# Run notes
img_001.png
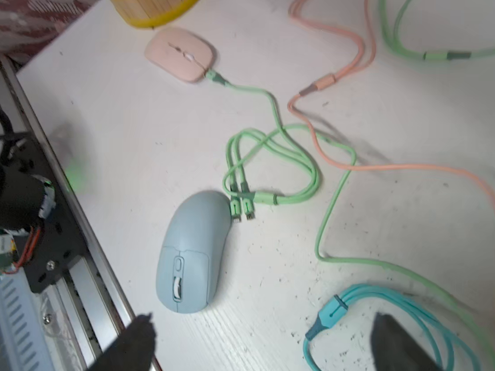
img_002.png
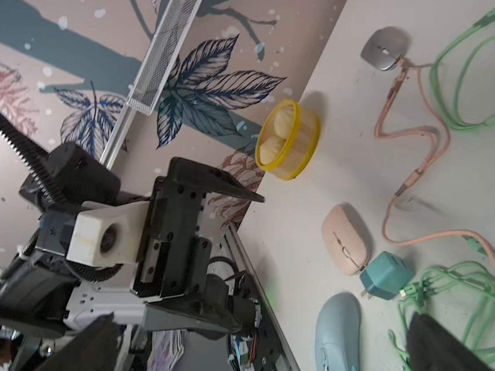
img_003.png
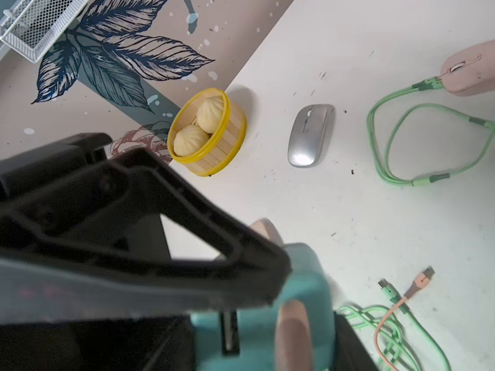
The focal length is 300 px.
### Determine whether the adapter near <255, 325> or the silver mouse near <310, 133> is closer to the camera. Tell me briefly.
That's the adapter.

